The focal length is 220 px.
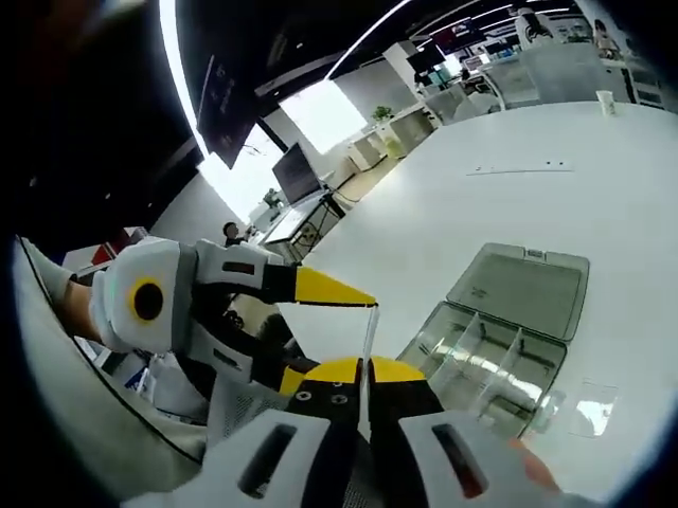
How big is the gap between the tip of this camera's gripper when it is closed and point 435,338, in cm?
15.9

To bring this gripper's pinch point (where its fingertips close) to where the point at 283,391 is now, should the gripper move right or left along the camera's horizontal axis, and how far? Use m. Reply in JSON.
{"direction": "left", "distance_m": 0.057}

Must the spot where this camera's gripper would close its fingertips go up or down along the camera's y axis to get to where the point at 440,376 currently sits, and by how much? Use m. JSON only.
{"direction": "down", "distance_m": 0.062}

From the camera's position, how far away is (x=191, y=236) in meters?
3.543

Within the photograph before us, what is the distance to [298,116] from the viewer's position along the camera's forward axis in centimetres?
399.6

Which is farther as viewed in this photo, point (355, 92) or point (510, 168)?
point (355, 92)

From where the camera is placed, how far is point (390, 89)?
4.535m

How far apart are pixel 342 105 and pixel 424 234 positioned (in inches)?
203.78

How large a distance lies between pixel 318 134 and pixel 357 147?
90.9 centimetres

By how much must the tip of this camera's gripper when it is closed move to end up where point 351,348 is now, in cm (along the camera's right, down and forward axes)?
(-1.8, 9.7, 22.3)

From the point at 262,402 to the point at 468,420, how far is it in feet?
0.965

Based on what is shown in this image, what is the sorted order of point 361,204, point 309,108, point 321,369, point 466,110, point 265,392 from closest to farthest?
point 321,369 → point 265,392 → point 361,204 → point 466,110 → point 309,108

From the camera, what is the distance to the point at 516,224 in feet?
0.980

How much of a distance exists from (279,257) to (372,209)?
638 millimetres

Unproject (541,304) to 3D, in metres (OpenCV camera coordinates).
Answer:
(0.206, 0.052, 0.179)

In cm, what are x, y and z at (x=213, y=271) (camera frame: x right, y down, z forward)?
(-9.7, 1.0, 13.0)

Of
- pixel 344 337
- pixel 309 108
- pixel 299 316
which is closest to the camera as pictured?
pixel 344 337

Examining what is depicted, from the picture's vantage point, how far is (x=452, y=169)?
22.87 inches

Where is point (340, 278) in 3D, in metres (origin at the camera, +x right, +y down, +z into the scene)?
(-0.036, 0.052, 0.542)

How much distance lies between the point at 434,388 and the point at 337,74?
595.8 centimetres

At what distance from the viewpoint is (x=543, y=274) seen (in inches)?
7.87

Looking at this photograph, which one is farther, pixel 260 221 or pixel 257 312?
pixel 257 312

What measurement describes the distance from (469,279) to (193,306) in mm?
301

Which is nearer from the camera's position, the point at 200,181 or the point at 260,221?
the point at 260,221

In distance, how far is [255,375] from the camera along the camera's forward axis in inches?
4.73

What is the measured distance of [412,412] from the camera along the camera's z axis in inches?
2.42

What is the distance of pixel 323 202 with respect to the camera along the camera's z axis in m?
0.842
